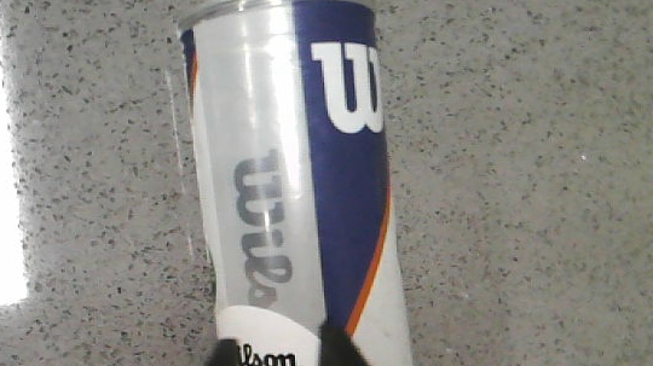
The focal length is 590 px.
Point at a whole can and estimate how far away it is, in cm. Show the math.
Position in the image: (282, 54)
Endpoints: (212, 261), (395, 238)
Span in the image = sqrt((395 - 212)**2 + (261 - 238)**2) = 184 px
Actual span ~ 6.3 cm
Distance = focal length * actual span / span in the image = 590 * 6.3 / 184 = 20.2 cm
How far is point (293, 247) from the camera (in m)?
0.188
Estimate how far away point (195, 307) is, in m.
0.256
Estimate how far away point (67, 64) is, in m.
0.242
